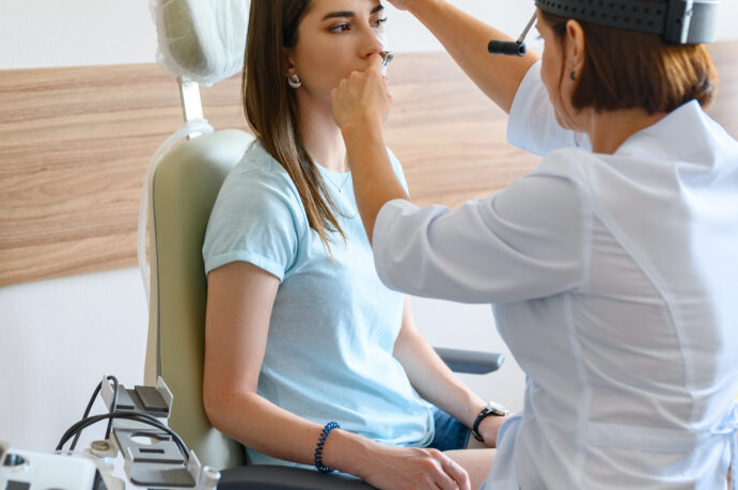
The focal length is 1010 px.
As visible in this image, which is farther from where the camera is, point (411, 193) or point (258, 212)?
point (411, 193)

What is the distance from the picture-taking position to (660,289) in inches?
39.9

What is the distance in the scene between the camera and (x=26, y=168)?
1.77 metres

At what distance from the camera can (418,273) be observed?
42.9 inches

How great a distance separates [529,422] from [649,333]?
0.18m

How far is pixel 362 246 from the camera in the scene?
1.55 metres

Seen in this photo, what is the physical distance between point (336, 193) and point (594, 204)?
24.0 inches

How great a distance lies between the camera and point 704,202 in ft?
3.44

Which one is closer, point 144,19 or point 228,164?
point 228,164

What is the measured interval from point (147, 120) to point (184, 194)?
54 centimetres

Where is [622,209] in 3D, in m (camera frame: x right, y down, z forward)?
(0.24, -0.03, 1.01)

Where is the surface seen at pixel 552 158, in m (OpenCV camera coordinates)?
(0.18, -0.09, 1.04)

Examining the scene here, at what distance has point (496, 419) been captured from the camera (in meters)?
1.64

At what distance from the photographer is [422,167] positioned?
7.89ft

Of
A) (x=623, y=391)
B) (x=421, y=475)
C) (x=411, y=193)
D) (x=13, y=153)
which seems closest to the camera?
(x=623, y=391)

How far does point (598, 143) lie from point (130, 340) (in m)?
1.16

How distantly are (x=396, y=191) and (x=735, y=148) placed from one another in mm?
368

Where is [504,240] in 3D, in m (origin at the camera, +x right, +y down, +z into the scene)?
(0.14, 0.00, 1.04)

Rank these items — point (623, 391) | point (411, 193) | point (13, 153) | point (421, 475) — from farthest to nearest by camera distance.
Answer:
1. point (411, 193)
2. point (13, 153)
3. point (421, 475)
4. point (623, 391)

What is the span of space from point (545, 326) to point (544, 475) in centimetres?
15

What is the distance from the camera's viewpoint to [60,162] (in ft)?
5.96

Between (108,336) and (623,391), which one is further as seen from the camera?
(108,336)

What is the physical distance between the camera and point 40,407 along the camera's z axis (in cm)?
187
